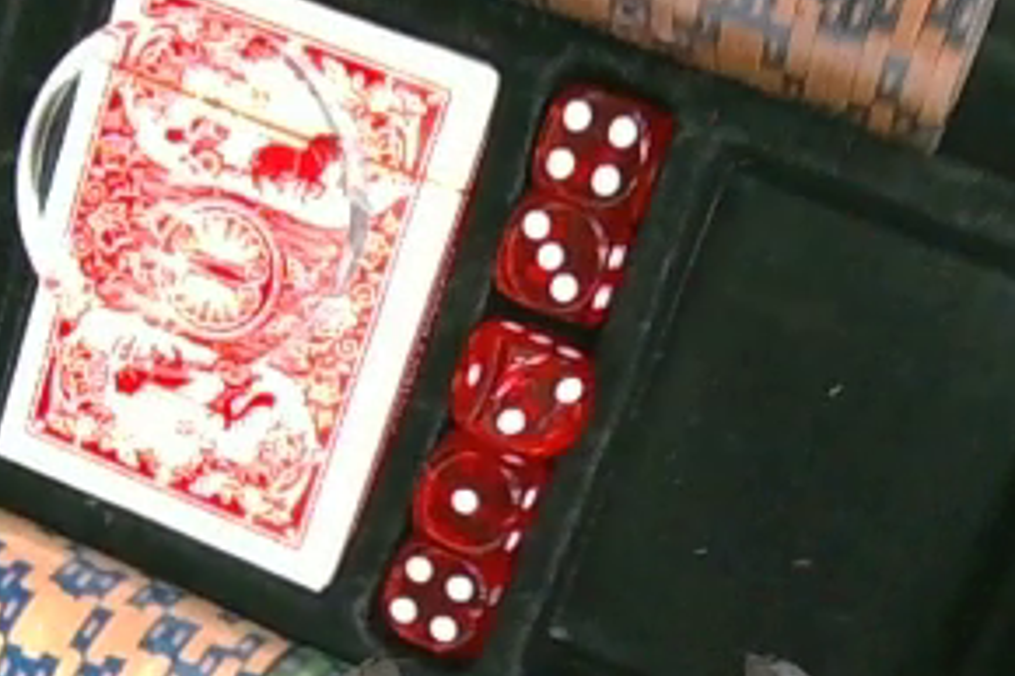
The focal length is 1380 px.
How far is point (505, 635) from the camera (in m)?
0.23
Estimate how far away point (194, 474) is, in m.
0.23
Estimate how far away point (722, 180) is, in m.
0.22
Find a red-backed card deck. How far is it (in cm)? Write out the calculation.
Position in the image: (246, 257)
Edge pixels: (127, 510), (307, 1)
Span in pixels = √((307 − 127)² + (510 − 1)²) = 540 px
Actual span ≈ 9.0 cm
Depth = focal length × actual span / span in pixels = 1380 × 9.0 / 540 = 23.0 cm
